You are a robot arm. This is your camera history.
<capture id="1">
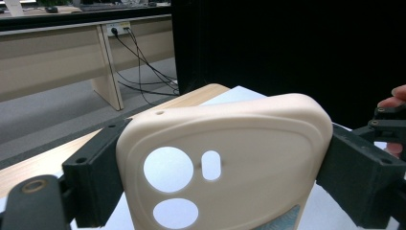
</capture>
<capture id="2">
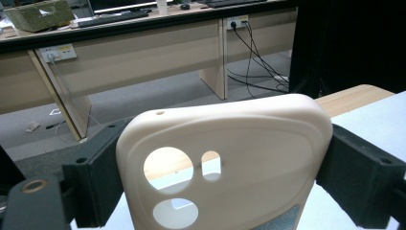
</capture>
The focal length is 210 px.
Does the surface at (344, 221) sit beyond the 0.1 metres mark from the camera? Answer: Yes.
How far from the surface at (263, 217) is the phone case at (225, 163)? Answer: 0.035 metres.
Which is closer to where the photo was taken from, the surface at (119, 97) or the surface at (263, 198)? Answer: The surface at (263, 198).
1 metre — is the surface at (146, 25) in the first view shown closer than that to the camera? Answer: No.
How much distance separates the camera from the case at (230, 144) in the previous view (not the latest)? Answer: 0.076 metres.
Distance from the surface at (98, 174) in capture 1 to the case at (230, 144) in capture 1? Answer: 0.046 metres.
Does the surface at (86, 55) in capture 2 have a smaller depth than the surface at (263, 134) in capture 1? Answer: No.
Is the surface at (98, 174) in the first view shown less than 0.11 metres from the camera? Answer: Yes.
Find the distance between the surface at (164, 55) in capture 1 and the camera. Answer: 1.830 metres.
